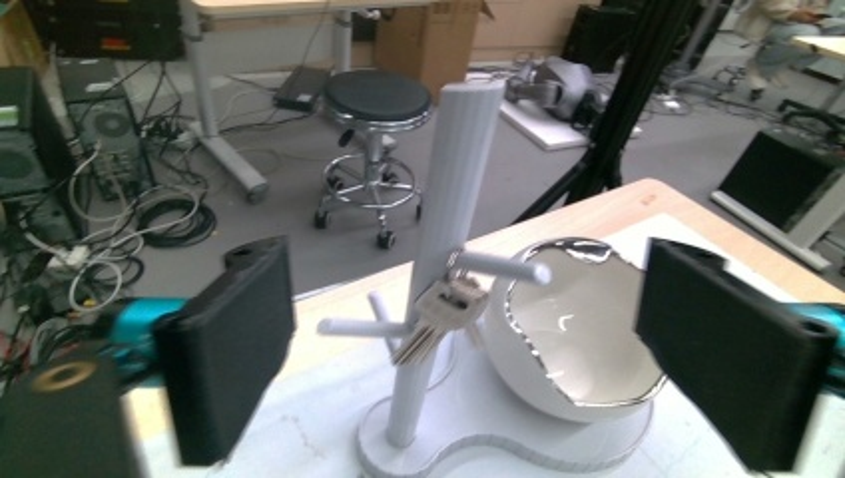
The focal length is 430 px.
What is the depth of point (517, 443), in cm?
30.6
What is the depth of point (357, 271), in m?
1.29
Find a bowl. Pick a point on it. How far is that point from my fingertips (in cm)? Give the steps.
Where the fingertips would meet: at (459, 267), depth ≈ 11.4 cm
Bowl: at (570, 357), depth ≈ 34.6 cm
Forward = object depth - fingertip depth = 34.6 - 11.4 = 23.2 cm
Right of the fingertips ≈ 10.9 cm
Down from the fingertips ≈ 8.8 cm
Total distance = √(forward² + right² + down²) = √(23.2² + 10.9² + 8.8²) = 27.1 cm
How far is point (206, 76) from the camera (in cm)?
145.1
